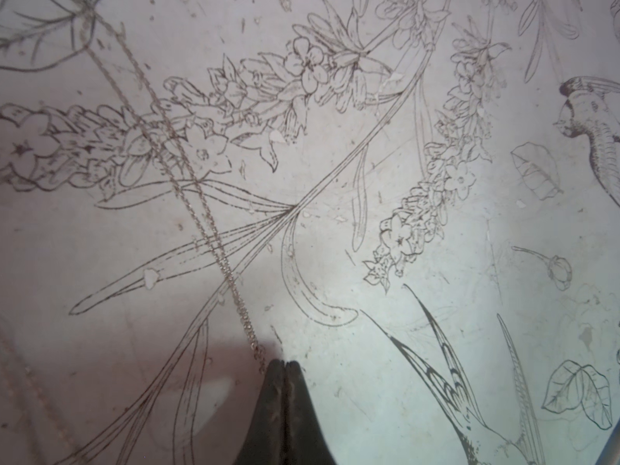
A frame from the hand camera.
Question: When you look at this photo, can you tell me which of the two, the point at (321, 164) or the point at (83, 244), is positioned farther away from the camera that took it?
Answer: point at (321, 164)

Question: Looking at this photo, what's the depth of the point at (412, 388)? [cm] Leave out the unit.
Answer: 12.5

Question: I want to know how far the point at (400, 327) is from the camera. [cm] Leave out the unit.
Answer: 12.5

Question: I'd like the distance from the camera to the point at (411, 183). [cm] Leave out the unit.
Answer: 13.3

Question: Find the distance between the point at (422, 310) and the camera. [cm] Leave out the unit.
Answer: 13.0

Question: Less than 6 cm from the camera: is that where the point at (482, 336) is?
Answer: No

Question: Distance between the point at (422, 310) and the point at (83, 244) please
[cm] Leave out the unit.
Answer: 14.0

Question: Tell me how far it is between the point at (321, 164) and the point at (482, 336). [cm] Leave out the unit.
Answer: 11.9

